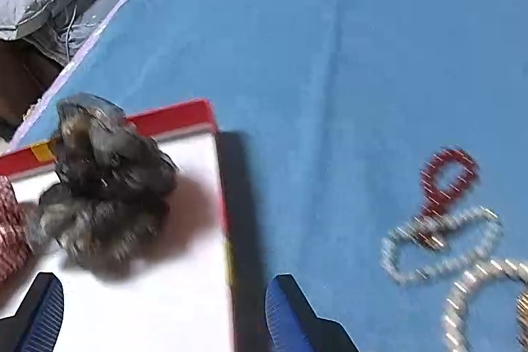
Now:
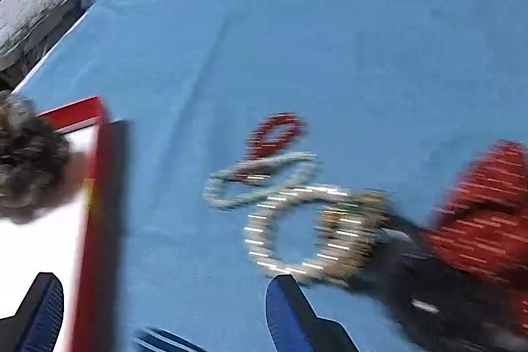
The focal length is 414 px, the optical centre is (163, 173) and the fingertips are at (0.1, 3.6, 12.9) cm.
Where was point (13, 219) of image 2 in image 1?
[97, 273]
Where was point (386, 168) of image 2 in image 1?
out of view
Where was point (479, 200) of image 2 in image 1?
out of view
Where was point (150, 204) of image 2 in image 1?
[303, 267]
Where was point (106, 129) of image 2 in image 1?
[216, 146]
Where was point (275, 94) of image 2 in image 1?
[426, 119]
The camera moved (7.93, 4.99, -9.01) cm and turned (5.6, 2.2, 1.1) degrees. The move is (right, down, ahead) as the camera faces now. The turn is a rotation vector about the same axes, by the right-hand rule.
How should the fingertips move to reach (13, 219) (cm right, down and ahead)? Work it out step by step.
In image 1: (97, 273)
Lens distortion: small
Without the rotation = (97, 273) rotated by (-5.6, -2.2, -1.1) degrees = (81, 319)
Disparity in y = 319 − 219 = 100 px
Pixels from centre = 319 − 173 = 146 px
Depth = (focal length × move down − pixels from centre × move ahead) ÷ disparity = (414 × 4.99 − 146 × (-9.01)) ÷ 100 = (2065.86 − (-1315.46)) ÷ 100 = 3381.32 ÷ 100 = 33.8 cm
Right of the camera ≈ -13.0 cm
Down from the camera ≈ 3.9 cm
Offset = (right, down, depth) − fingertips = (-13.0, 3.9, 33.8) − (0.1, 3.6, 12.9) = (-13.1, 0.3, 20.9) cm
Would the fingertips close on that exact spot? no
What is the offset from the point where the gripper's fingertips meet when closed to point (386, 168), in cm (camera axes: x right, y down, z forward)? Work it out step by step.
In image 1: out of view, so can't triangulate
Depth ≈ 24.1 cm
Right of the camera ≈ 14.5 cm
Down from the camera ≈ -0.3 cm
Offset = (right, down, depth) − fingertips = (14.5, -0.3, 24.1) − (0.1, 3.6, 12.9) = (14.4, -3.9, 11.2) cm
Would the fingertips close on that exact spot? no
